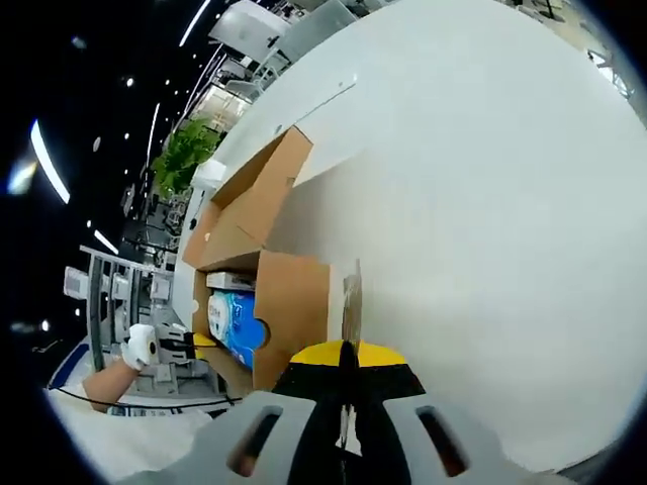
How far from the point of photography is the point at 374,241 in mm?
218

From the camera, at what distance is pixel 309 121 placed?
386mm

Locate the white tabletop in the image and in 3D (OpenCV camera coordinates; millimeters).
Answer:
(485, 202), at (126, -39, 151)

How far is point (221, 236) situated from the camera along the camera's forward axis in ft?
1.04

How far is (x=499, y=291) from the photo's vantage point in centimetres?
12.9

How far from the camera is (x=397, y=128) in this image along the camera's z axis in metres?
0.23

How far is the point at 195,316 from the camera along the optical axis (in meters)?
0.34

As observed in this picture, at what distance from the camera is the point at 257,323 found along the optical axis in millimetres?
217

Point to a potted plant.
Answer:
(182, 152)

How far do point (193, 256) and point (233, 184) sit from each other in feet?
0.56

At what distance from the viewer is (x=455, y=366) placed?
135 mm

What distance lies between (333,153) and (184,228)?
171.8 centimetres

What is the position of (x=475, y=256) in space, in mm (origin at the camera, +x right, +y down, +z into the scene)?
(111, 7, 149)

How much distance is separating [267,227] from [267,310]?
74mm

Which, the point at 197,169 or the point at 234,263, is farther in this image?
the point at 197,169

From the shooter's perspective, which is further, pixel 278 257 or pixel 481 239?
pixel 278 257

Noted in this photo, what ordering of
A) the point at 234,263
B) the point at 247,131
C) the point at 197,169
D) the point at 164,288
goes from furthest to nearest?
the point at 164,288
the point at 247,131
the point at 197,169
the point at 234,263

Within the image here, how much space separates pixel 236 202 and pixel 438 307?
378 mm

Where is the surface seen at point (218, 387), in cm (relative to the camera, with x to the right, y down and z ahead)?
(-153.8, 177.8, 193.9)
